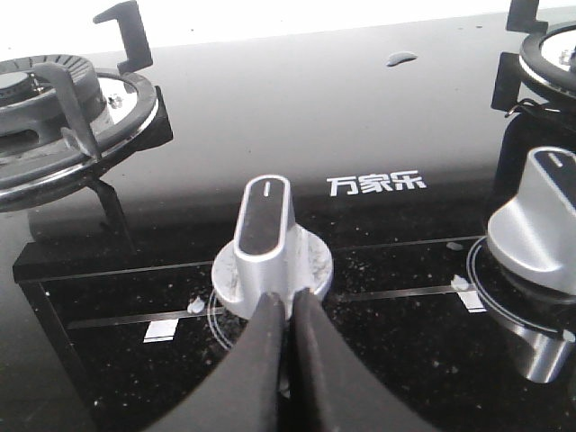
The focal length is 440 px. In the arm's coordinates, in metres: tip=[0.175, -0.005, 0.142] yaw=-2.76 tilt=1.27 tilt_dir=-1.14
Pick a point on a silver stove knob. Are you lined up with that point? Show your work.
Silver stove knob: pixel (267, 244)
Going straight down, the gripper lands at: (297, 392)
Offset right in the image ≈ -0.004 m
Offset up in the image ≈ 0.021 m
Image right, in the arm's axes = (cos(yaw), sin(yaw)) = (cos(-2.76), sin(-2.76)) = (-0.928, -0.372)
Image up, in the arm's axes = (-sin(yaw), cos(yaw)) = (0.372, -0.928)
Move = offset right * image right + offset up * image up = -0.004 * (-0.928, -0.372) + 0.021 * (0.372, -0.928) = (0.012, -0.018) m
Goal = tip + move = (0.175, -0.005) + (0.012, -0.018) = (0.187, -0.023) m
Distance to move = sqrt(0.012^2 + (-0.018)^2) = 0.022 m
Lined up (within 0.02 m)? 0.022 >= 0.02, so no
